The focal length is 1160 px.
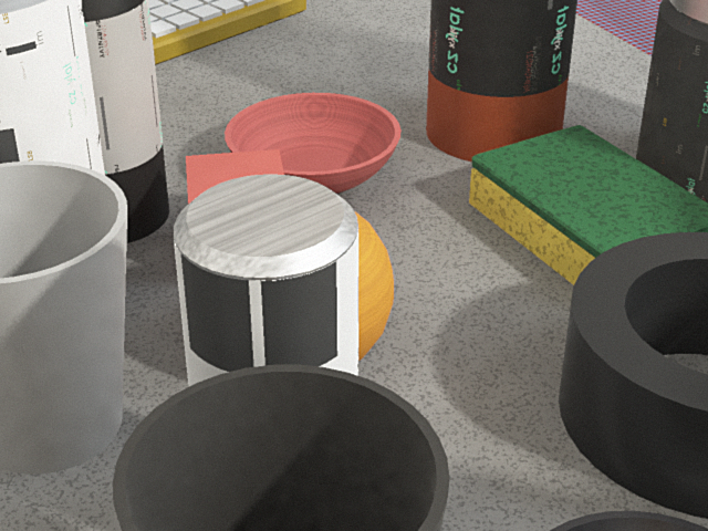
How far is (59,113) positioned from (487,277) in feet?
0.686

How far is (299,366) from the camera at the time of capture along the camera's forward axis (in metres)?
0.311

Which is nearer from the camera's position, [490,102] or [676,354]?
[676,354]

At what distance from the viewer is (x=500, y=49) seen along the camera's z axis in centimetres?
59.1

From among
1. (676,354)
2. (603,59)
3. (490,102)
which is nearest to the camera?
(676,354)

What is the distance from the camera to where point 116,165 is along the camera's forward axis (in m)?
0.539

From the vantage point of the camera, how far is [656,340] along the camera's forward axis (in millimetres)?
486

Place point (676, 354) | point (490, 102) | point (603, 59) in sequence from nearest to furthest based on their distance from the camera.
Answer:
point (676, 354) < point (490, 102) < point (603, 59)

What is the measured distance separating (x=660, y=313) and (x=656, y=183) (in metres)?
0.098

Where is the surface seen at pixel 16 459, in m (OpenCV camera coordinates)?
(-0.125, 0.072, 0.427)

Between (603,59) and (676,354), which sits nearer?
(676,354)

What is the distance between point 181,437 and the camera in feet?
0.995

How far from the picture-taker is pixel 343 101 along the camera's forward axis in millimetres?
636

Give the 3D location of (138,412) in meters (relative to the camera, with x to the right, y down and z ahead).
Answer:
(-0.086, 0.059, 0.461)

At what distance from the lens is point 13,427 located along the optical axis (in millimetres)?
414

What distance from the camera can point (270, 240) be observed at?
0.319 metres

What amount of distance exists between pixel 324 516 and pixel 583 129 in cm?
32.9

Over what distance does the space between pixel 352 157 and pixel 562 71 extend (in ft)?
0.391

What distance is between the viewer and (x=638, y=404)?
40.5 cm

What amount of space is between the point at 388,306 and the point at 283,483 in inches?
5.70

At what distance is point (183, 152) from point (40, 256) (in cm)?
20.1

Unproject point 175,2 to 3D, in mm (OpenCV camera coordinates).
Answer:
(-120, -177, 779)
